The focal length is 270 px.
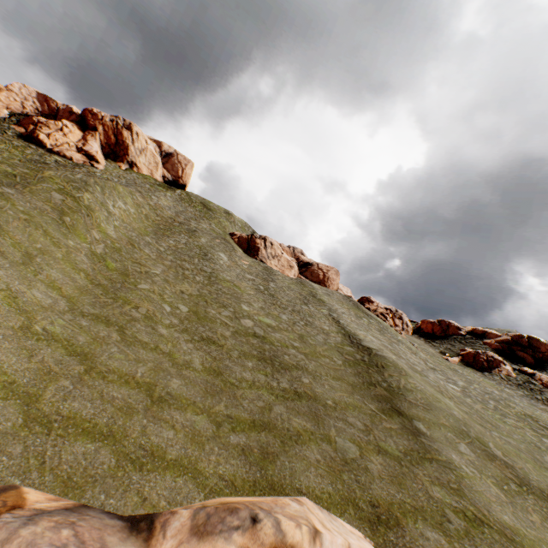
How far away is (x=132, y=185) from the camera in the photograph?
168 ft

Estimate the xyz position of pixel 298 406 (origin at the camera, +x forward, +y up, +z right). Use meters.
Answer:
(15.55, -7.51, 1.39)

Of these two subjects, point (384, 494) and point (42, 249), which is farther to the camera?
point (42, 249)

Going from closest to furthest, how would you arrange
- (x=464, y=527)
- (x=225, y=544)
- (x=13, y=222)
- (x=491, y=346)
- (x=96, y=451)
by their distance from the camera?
(x=225, y=544)
(x=96, y=451)
(x=464, y=527)
(x=13, y=222)
(x=491, y=346)

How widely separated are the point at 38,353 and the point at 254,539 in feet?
34.9

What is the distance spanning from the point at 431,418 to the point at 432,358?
88.3ft

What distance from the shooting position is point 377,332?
3738 centimetres

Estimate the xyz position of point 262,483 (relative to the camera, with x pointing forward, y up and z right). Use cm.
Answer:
(1022, -781, -43)

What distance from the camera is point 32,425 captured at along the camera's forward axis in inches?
332

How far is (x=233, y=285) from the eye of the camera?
31.7 m

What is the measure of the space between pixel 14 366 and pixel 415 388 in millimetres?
24106

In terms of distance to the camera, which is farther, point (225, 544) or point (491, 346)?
point (491, 346)

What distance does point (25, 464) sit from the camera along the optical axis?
7.47 meters

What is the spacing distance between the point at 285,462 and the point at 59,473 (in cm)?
783

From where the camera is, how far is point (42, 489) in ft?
23.4

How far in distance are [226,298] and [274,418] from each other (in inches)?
590

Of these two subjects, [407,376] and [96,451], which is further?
[407,376]

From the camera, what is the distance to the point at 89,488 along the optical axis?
25.1 feet

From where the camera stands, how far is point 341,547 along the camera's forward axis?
22.8ft

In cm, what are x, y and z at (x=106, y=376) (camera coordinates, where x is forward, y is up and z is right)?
(1192, -445, -728)

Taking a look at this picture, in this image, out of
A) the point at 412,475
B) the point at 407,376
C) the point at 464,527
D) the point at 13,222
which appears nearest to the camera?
the point at 464,527

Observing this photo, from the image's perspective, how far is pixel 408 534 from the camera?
982 cm

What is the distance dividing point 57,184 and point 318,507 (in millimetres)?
30224
